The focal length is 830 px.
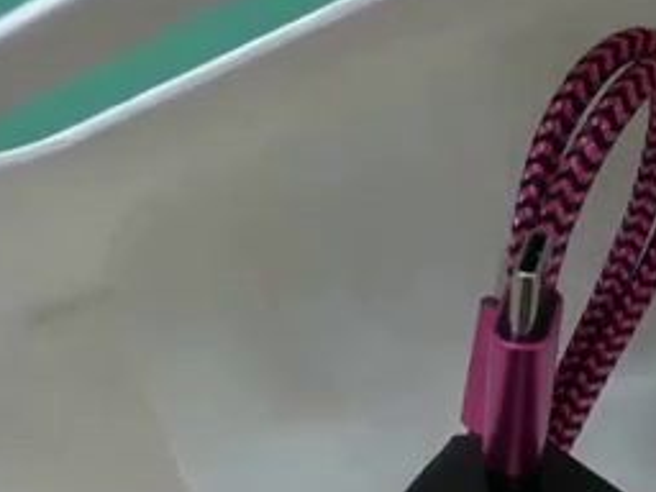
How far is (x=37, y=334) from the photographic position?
153 millimetres

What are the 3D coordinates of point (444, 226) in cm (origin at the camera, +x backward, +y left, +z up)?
(-13.8, -2.0, 0.3)

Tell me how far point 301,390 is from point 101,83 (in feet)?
0.21

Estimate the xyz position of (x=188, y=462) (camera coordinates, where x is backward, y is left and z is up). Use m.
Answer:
(-0.163, 0.027, -0.042)

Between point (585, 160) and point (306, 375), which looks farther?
point (306, 375)

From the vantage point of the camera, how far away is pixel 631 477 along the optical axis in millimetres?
136

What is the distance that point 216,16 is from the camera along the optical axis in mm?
142

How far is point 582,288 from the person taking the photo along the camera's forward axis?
0.13 metres

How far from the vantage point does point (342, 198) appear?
0.14 meters

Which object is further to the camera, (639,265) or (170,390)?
(170,390)

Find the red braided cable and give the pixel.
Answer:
(613, 165)

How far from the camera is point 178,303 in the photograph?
156 millimetres

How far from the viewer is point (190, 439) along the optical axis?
0.530ft

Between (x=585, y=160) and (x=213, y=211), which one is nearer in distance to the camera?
(x=585, y=160)

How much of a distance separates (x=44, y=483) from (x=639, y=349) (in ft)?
0.34

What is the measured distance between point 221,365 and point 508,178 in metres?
0.06

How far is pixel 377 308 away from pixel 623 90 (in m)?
0.06

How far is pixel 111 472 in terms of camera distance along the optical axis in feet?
0.53

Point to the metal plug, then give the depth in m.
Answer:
(506, 383), 0.094 m
